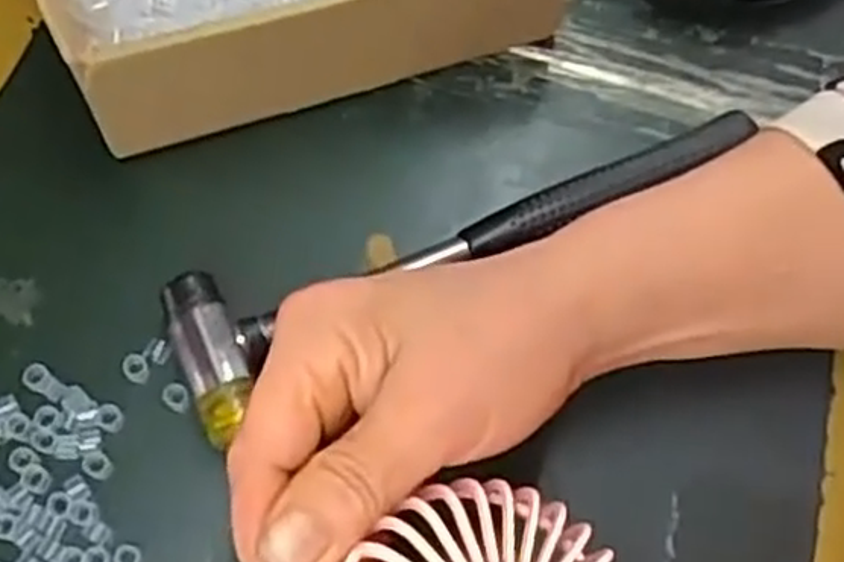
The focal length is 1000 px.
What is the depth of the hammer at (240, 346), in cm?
37.4
